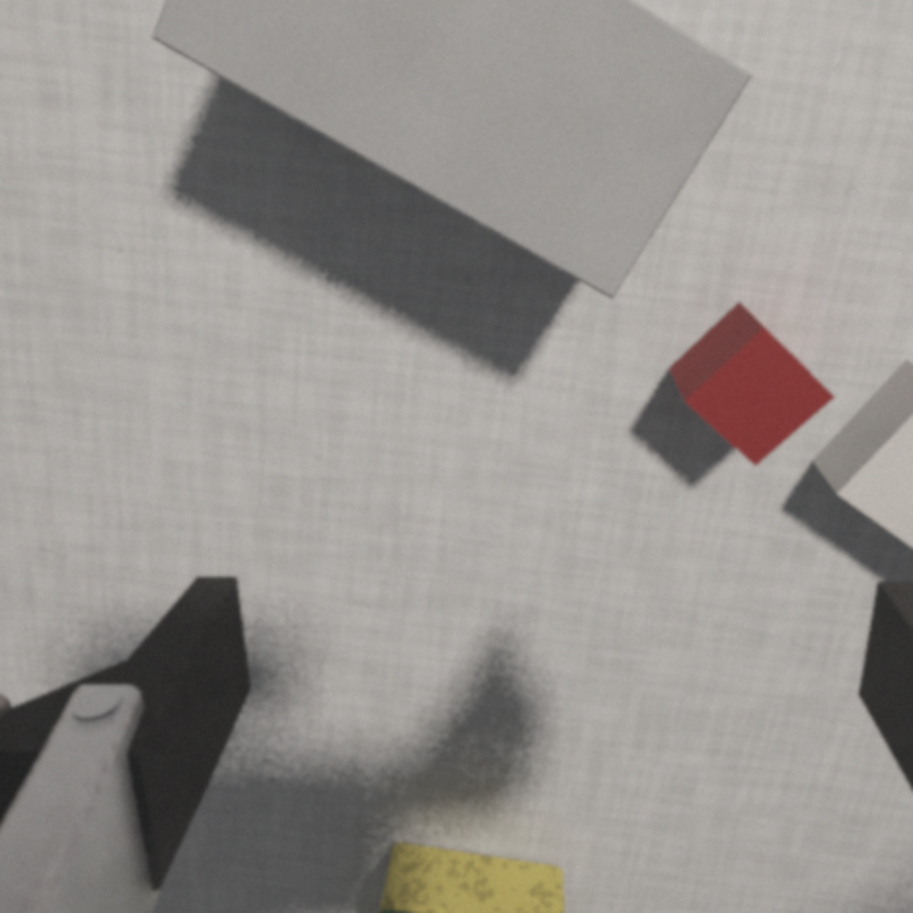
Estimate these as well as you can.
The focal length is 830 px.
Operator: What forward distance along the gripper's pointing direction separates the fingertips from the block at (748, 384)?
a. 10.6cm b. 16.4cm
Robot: a.
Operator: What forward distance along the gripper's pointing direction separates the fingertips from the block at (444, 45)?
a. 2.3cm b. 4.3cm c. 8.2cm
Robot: c.
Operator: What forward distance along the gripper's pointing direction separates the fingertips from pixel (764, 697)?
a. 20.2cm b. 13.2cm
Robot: b.
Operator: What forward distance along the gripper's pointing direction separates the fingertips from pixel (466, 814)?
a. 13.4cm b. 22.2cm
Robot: a.
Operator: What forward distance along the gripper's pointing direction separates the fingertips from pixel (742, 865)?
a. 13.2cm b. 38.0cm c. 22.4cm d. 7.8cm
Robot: a.
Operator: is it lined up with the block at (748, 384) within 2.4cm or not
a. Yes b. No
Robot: b.
